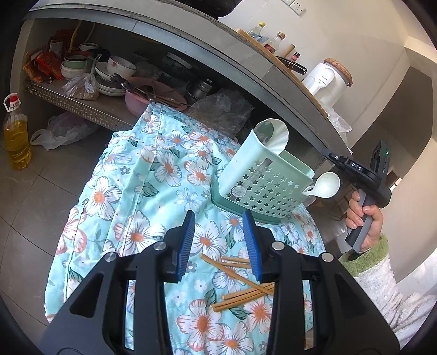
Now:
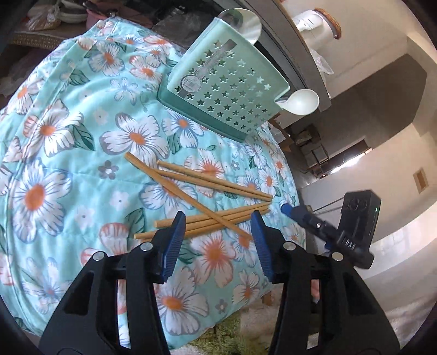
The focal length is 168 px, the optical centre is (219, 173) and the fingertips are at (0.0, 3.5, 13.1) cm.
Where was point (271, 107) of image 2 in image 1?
[299, 198]
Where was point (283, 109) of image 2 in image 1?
[310, 195]
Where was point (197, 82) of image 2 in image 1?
[244, 190]
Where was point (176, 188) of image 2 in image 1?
[234, 272]
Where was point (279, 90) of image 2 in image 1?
[306, 185]
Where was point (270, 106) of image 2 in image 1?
[299, 197]
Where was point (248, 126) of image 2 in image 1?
[283, 213]
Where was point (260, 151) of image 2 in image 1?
[293, 228]
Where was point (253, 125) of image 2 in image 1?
[286, 211]
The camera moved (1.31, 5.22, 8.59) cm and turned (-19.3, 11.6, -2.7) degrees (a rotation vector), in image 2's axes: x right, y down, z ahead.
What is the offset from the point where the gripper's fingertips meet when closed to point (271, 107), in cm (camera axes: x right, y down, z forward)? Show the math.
Same point in image 1: (299, 198)
Lens distortion: too large to triangulate
Estimated depth ≈ 24.6 cm
Right of the camera ≈ 8.3 cm
Down from the camera ≈ -10.6 cm
Offset = (right, down, depth) − fingertips = (8.3, -10.6, 24.6) − (0.0, 3.5, 13.1) = (8.3, -14.1, 11.5) cm
Between the fingers? no
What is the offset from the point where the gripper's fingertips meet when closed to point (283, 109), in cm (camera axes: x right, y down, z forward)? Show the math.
Same point in image 1: (310, 195)
Lens distortion: too large to triangulate
Estimated depth ≈ 26.1 cm
Right of the camera ≈ 11.1 cm
Down from the camera ≈ -11.2 cm
Offset = (right, down, depth) − fingertips = (11.1, -11.2, 26.1) − (0.0, 3.5, 13.1) = (11.1, -14.7, 13.0) cm
Between the fingers? no
